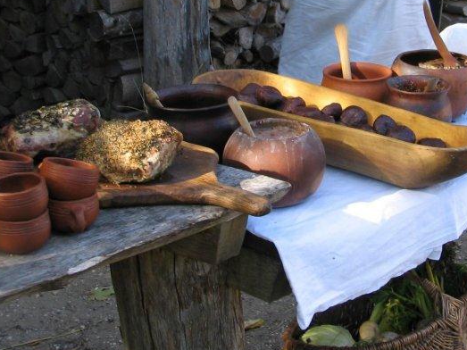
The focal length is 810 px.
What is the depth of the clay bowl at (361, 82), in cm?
220.1
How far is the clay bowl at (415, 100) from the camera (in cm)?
211.9
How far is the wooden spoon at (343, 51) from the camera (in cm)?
226.4
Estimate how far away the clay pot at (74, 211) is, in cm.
142.7
